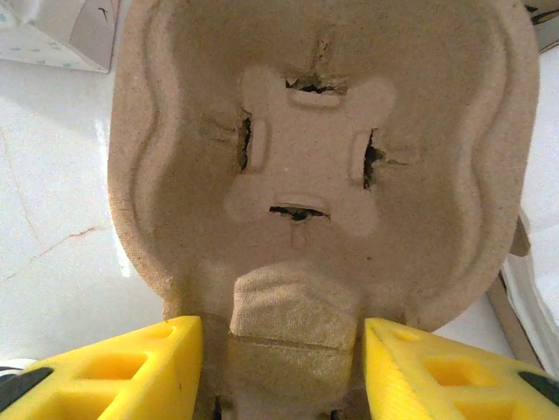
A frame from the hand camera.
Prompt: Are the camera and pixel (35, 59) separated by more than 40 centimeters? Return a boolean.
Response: False

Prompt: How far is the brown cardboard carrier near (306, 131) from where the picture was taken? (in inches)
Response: 5

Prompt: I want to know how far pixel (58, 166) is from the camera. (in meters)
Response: 0.17

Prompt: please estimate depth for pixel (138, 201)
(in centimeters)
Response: 9

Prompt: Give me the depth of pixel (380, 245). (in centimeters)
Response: 11

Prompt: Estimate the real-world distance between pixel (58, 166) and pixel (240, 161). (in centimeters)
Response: 11

